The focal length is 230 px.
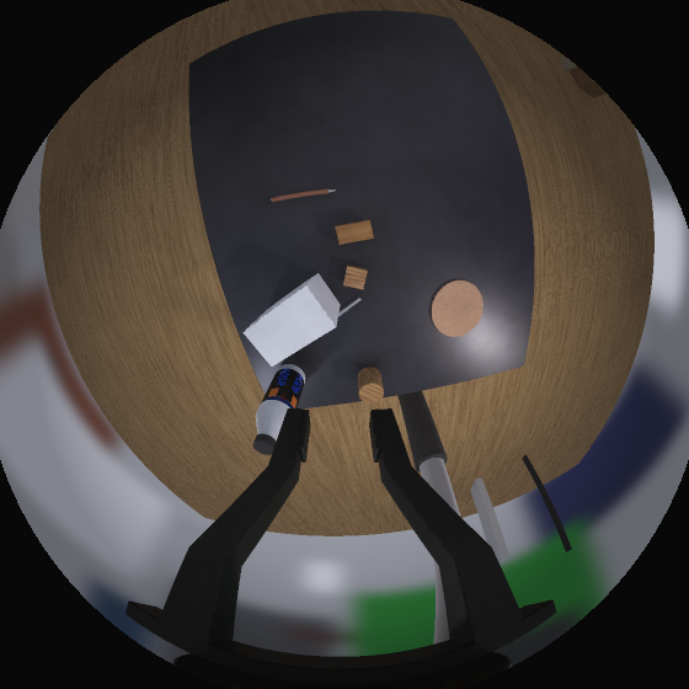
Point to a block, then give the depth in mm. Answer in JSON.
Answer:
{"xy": [354, 277], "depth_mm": 307}

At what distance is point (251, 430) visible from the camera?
1.850 metres

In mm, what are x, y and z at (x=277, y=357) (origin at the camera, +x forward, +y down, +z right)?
(284, 17, -87)

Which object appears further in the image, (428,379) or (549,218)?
(549,218)

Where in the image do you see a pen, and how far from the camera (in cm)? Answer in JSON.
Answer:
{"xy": [298, 195], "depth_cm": 27.0}

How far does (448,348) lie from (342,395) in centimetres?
21.8

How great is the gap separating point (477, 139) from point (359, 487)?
2.841 meters

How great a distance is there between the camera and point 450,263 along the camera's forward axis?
31.4 centimetres

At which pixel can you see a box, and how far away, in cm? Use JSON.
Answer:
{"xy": [294, 321], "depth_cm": 26.1}

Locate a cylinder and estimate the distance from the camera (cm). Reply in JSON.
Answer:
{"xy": [370, 385], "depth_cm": 35.5}

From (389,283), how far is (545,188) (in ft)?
5.769

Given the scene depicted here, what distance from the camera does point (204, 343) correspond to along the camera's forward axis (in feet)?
4.823

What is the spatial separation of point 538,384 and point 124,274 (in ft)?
12.630

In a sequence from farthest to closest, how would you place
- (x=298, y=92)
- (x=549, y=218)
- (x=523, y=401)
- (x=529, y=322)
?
(x=523, y=401) > (x=549, y=218) > (x=529, y=322) > (x=298, y=92)

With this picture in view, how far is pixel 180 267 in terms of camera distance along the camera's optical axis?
1.214m

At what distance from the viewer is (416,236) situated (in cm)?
29.9

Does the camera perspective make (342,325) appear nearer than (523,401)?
Yes

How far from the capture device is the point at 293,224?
29.7cm

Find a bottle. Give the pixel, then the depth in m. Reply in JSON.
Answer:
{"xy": [277, 406], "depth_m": 0.300}

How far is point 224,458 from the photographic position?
2.128 metres

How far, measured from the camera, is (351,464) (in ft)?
6.616

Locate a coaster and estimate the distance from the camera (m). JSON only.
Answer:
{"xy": [457, 308], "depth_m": 0.341}

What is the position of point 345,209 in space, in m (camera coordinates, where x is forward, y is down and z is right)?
(0.286, -0.194, 0.001)
